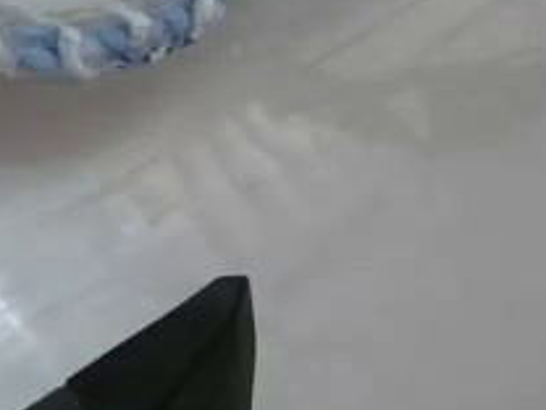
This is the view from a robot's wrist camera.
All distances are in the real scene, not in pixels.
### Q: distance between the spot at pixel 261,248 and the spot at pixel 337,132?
7.0 cm

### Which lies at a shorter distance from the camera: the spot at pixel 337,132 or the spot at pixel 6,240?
The spot at pixel 6,240

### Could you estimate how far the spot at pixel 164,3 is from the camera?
32.4 cm

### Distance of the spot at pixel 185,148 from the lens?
36.6 cm

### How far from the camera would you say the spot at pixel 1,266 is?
32.6 cm

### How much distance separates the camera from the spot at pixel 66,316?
32.7 cm

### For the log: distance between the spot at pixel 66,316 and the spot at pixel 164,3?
12.3 cm

